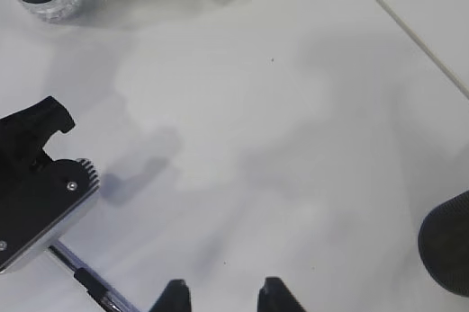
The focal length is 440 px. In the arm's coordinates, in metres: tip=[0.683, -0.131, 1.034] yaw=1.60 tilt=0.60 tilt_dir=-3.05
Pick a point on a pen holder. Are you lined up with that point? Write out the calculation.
Pen holder: pixel (466, 234)
Spot straight below the gripper: (227, 281)
Error right in the picture ≈ 0.154 m
Error up in the picture ≈ 0.031 m
Picture right, in the arm's axes = (cos(yaw), sin(yaw)) = (cos(1.60), sin(1.60)) = (-0.029, 1.000)
Picture up, in the arm's axes = (-sin(yaw), cos(yaw)) = (-1.000, -0.029)
Move = error right × picture right + error up × picture up = 0.154 × (-0.029, 1.000) + 0.031 × (-1.000, -0.029) = (-0.035, 0.153) m
Target = tip + move = (0.683, -0.131) + (-0.035, 0.153) = (0.648, 0.022) m
Length of the move = √((-0.035)² + 0.153²) = 0.157 m
Lined up (within 0.02 m)? 0.157 ≥ 0.02, so no
